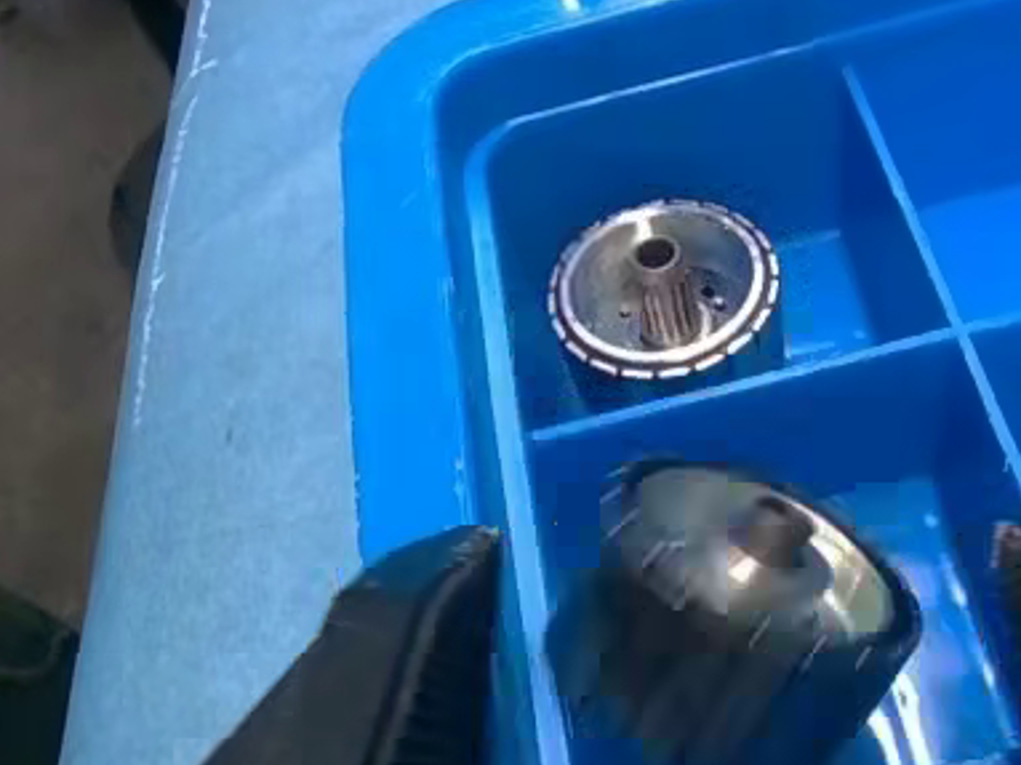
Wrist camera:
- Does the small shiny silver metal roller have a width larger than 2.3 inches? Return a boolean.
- False
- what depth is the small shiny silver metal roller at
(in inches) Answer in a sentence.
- The camera's distance to the small shiny silver metal roller comes out to 4 inches.
